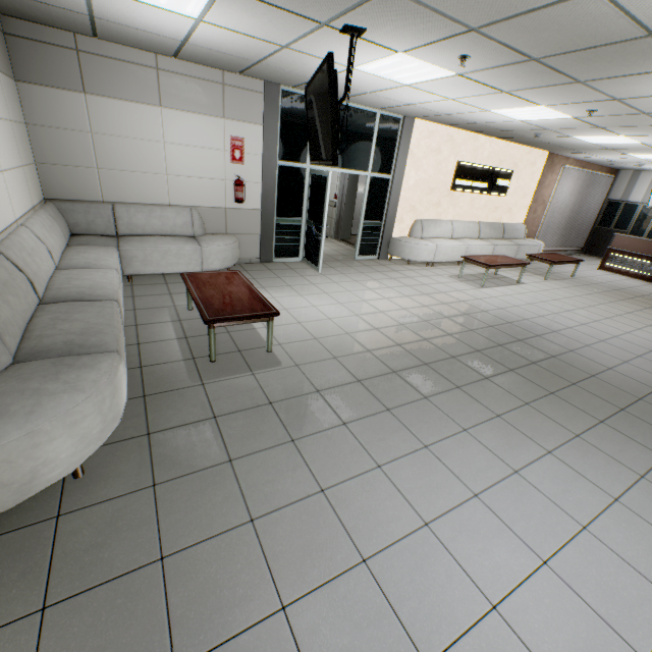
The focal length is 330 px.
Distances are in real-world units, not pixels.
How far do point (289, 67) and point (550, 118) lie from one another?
4.76 meters

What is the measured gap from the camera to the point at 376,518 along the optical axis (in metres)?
2.12

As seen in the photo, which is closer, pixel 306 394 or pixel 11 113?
pixel 306 394

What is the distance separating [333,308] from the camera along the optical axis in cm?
529

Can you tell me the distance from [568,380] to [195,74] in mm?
7098

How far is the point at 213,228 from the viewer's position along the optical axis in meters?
6.43

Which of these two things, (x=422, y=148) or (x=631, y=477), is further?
(x=422, y=148)

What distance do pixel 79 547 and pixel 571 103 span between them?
745 centimetres

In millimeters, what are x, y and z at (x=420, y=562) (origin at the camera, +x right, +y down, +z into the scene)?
(550, 1383, 1903)

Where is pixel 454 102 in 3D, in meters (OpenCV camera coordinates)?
(2.22, -3.86, 5.62)

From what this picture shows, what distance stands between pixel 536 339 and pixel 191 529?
5219mm

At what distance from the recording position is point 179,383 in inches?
123

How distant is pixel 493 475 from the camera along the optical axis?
255 cm

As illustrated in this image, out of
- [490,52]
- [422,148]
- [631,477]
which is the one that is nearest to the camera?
[631,477]

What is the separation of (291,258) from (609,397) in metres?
6.05

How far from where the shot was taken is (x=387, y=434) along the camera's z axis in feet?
9.27

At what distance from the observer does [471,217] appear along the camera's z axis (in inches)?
388

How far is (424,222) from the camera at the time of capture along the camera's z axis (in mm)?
8750

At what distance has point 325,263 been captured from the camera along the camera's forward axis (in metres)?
7.77

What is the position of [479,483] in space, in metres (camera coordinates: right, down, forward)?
(1.16, 1.19, 2.46)

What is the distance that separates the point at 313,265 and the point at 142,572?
613cm

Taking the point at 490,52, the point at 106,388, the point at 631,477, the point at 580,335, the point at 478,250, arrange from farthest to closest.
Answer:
the point at 478,250, the point at 580,335, the point at 490,52, the point at 631,477, the point at 106,388
